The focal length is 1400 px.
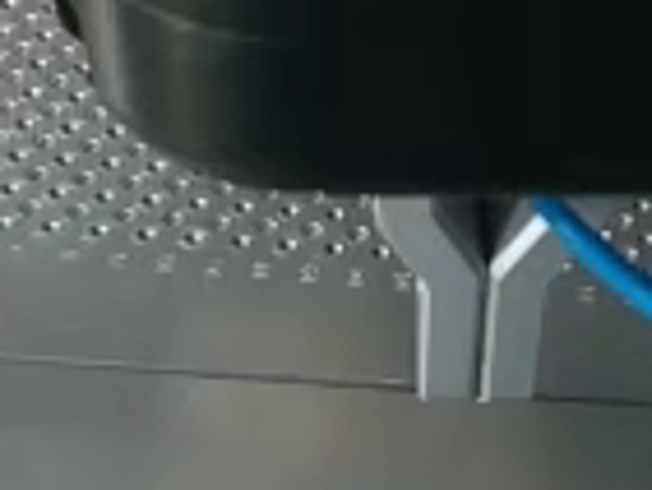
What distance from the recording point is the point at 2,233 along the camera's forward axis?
1.940 ft

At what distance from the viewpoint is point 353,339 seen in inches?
22.45

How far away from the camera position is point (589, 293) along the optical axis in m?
0.60

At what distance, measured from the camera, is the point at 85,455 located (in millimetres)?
523

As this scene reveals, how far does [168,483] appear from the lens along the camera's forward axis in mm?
518

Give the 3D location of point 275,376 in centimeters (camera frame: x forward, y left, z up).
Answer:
(55.5, 2.0, -5.2)

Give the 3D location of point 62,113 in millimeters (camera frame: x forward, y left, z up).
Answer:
(642, 119, 59)

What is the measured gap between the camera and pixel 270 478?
523 millimetres

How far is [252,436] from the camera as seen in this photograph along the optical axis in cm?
53.4

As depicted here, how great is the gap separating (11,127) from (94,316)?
0.12 m

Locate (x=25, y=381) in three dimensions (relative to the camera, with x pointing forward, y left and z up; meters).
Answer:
(0.543, 0.115, -0.053)

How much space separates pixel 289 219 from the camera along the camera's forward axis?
612mm

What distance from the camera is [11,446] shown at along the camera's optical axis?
0.52 meters
